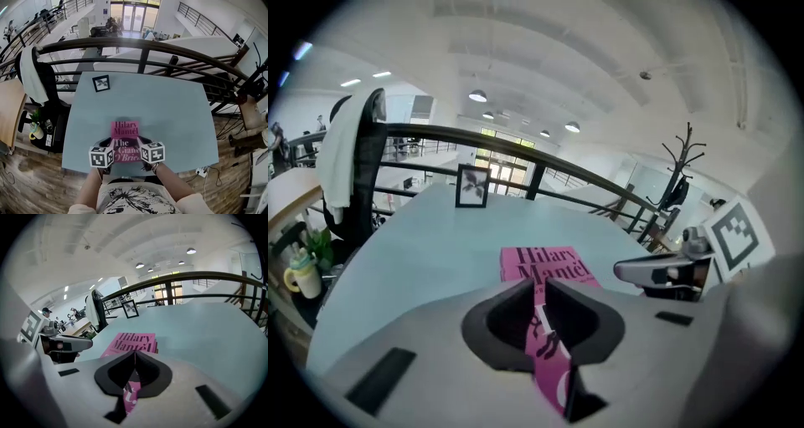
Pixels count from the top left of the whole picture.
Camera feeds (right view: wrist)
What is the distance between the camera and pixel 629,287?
approx. 302 mm
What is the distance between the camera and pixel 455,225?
approx. 313 mm
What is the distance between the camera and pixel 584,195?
approx. 2724 mm
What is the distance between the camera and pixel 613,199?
approx. 3146 mm
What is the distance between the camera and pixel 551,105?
approx. 4375 mm
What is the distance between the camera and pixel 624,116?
approx. 3120 mm
